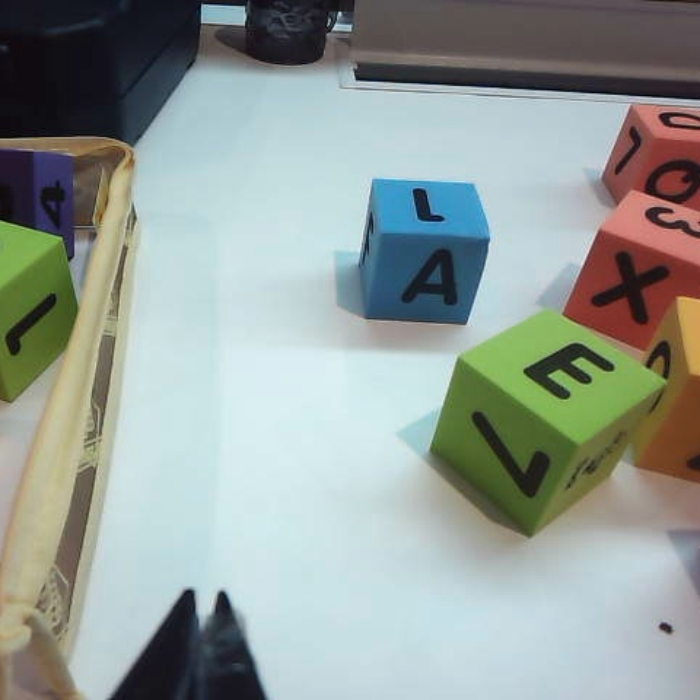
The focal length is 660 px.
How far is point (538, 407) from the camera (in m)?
0.213
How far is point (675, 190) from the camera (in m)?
0.400
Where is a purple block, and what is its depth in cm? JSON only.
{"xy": [16, 185], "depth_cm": 29.7}
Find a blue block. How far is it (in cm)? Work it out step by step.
Position in the image: (425, 244)
Endpoints: (420, 319), (428, 181)
Apparent span = √((428 − 420)² + (319 − 181)²) = 138 px
True span ≈ 6.8 cm
Distance = focal length × true span / apparent span = 660 × 6.8 / 138 = 32.5 cm
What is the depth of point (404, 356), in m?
0.306
